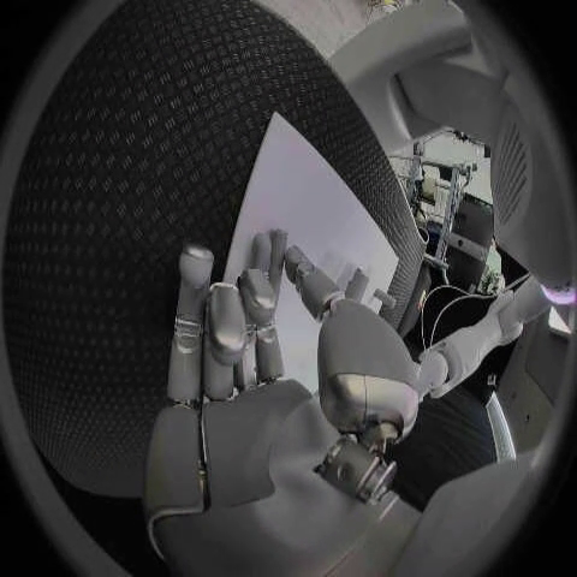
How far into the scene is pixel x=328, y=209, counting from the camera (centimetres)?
Roughly 16.0 centimeters
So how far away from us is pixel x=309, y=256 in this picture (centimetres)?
Roughly 16.6 centimeters
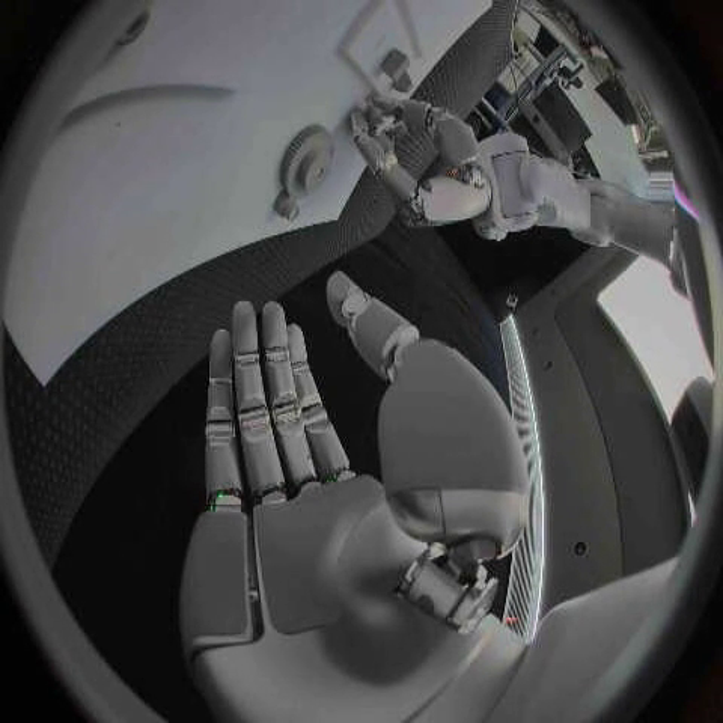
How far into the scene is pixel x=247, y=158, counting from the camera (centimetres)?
Roughly 10.7 centimeters
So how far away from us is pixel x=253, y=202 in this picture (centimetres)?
Roughly 14.4 centimeters
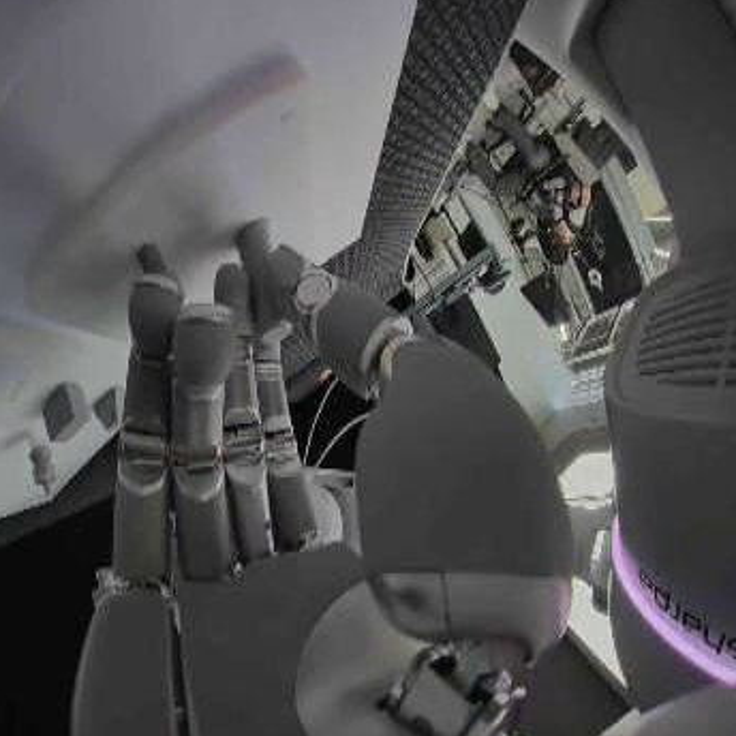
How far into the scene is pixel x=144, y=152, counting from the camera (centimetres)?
Roughly 5.7 centimeters
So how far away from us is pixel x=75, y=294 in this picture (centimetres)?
Roughly 6.8 centimeters
